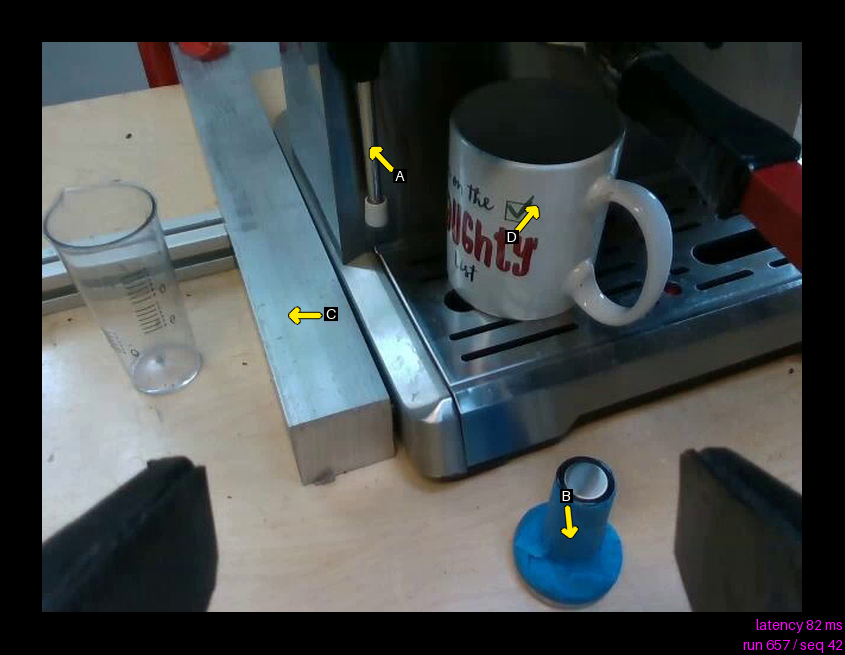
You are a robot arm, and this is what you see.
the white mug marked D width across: 100 millimetres
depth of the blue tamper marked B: 310 millimetres
